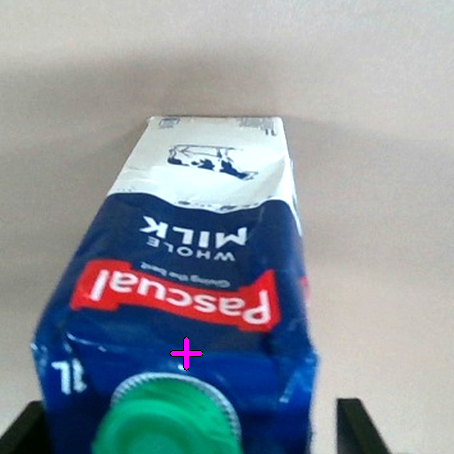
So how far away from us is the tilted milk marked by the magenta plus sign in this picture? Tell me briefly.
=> Depth: 0.117 metres.
